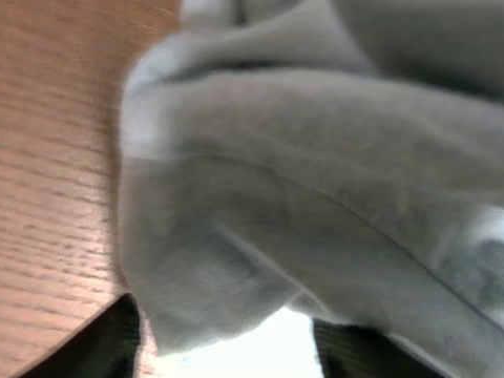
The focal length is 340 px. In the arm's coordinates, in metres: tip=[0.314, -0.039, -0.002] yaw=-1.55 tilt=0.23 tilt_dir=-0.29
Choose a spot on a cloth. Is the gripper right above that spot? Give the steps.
Cloth: pixel (340, 132)
Going straight down, the gripper lands at: (223, 310)
Error right in the picture ≈ 0.024 m
Error up in the picture ≈ 0.051 m
Picture right, in the arm's axes = (cos(yaw), sin(yaw)) = (cos(-1.55), sin(-1.55)) = (0.021, -1.000)
Picture up, in the arm's axes = (-sin(yaw), cos(yaw)) = (1.000, 0.021)
Move = error right × picture right + error up × picture up = 0.024 × (0.021, -1.000) + 0.051 × (1.000, 0.021) = (0.052, -0.023) m
Target = tip + move = (0.314, -0.039) + (0.052, -0.023) = (0.366, -0.062) m
Distance to move = √(0.052² + (-0.023)²) = 0.057 m
Lined up (within 0.02 m)? 0.057 ≥ 0.02, so no
